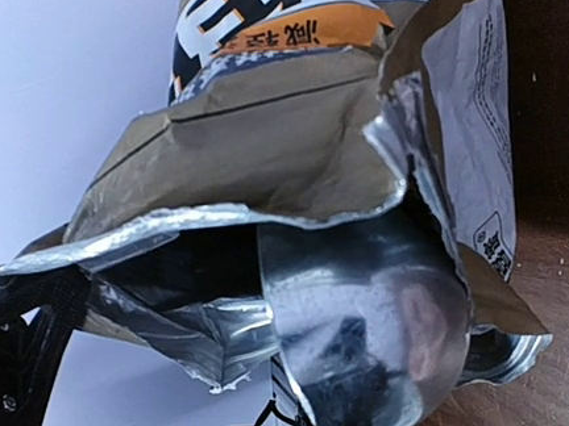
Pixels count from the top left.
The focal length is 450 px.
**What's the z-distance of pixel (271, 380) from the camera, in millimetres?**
624

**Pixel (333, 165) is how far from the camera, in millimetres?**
77

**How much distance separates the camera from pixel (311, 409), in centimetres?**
8.3

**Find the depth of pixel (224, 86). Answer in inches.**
3.8

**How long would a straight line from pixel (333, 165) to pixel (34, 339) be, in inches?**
6.0

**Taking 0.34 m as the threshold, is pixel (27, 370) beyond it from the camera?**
No

